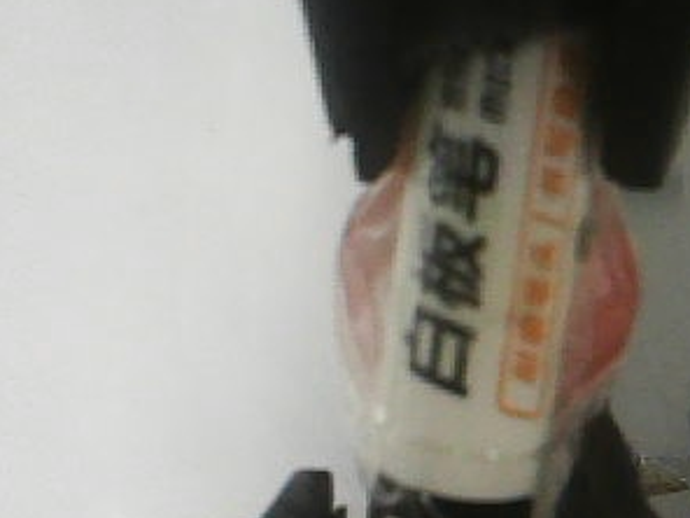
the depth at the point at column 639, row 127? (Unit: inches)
3.7 inches
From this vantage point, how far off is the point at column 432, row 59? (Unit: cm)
9.5 centimeters
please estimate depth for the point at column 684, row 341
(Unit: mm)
1112 millimeters
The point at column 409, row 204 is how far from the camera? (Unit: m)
0.099 meters
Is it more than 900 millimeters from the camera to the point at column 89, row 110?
no
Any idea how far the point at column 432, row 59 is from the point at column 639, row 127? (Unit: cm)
1.8 centimeters
